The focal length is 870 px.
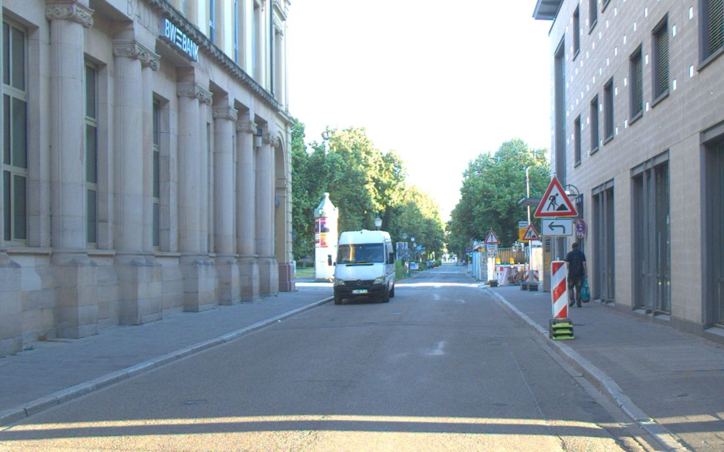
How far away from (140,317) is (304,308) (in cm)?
843

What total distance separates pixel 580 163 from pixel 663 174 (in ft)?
35.2

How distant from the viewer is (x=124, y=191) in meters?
19.5

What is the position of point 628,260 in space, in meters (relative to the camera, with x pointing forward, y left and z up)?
(21.26, -6.65, -0.81)

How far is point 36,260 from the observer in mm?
15807

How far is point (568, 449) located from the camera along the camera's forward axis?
275 inches

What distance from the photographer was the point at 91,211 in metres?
19.1

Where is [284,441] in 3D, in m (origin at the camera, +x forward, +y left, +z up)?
(7.55, 0.67, -1.78)

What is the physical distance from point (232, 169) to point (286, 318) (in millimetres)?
6086

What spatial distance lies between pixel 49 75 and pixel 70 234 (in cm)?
283

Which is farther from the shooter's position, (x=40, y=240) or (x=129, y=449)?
(x=40, y=240)

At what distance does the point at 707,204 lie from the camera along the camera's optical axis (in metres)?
14.7

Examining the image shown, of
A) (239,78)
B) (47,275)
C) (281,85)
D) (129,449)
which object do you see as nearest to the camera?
(129,449)

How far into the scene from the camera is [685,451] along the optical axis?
22.1 ft

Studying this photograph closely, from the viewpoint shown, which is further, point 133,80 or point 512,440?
point 133,80

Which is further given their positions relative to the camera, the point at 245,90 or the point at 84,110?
the point at 245,90

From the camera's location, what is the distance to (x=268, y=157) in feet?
110

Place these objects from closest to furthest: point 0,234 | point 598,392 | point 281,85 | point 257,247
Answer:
1. point 598,392
2. point 0,234
3. point 257,247
4. point 281,85

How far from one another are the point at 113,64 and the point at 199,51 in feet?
16.3

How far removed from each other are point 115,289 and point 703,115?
1233 cm

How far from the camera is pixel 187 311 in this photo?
23.7m

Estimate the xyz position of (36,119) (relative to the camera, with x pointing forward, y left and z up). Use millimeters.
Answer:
(16284, 5850, 1824)

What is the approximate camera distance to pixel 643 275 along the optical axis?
808 inches
